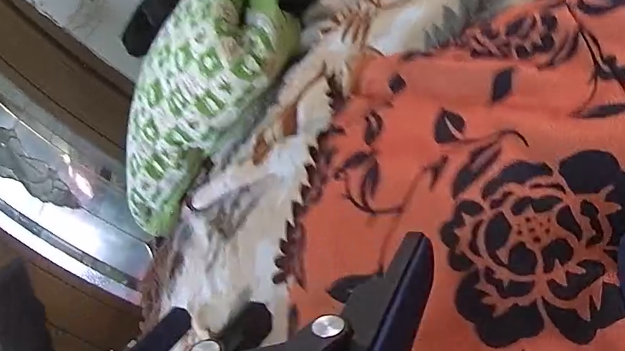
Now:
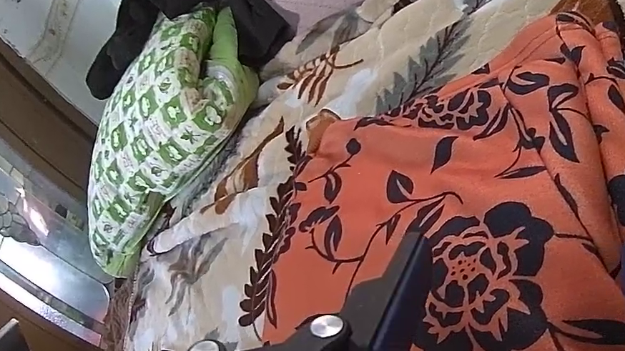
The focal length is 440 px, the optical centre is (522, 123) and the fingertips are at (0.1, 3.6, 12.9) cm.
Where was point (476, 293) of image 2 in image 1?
[554, 262]
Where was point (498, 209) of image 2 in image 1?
[576, 159]
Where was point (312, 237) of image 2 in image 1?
[347, 186]
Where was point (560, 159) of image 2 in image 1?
out of view
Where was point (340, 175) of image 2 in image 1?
[382, 116]
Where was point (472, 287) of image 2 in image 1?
[548, 253]
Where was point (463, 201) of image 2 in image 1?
[528, 143]
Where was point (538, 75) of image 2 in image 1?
out of view
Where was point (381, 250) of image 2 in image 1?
[424, 199]
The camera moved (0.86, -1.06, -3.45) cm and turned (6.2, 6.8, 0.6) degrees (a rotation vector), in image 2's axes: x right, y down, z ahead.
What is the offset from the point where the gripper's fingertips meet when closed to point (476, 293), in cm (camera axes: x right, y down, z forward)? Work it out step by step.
Match in image 1: (554, 262)
Lens distortion: too large to triangulate
Estimated depth ~ 15.5 cm
Right of the camera ~ -1.7 cm
Down from the camera ~ 6.4 cm
Offset = (right, down, depth) - fingertips = (-1.7, 6.4, 15.5) - (0.1, 3.6, 12.9) = (-1.8, 2.8, 2.6) cm
Between the fingers? no
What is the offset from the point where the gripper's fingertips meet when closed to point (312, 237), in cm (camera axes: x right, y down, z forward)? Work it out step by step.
Match in image 1: (347, 186)
Lens distortion: too large to triangulate
Estimated depth ~ 22.4 cm
Right of the camera ~ -11.9 cm
Down from the camera ~ 6.5 cm
Offset = (right, down, depth) - fingertips = (-11.9, 6.5, 22.4) - (0.1, 3.6, 12.9) = (-12.0, 2.9, 9.5) cm
Between the fingers? no
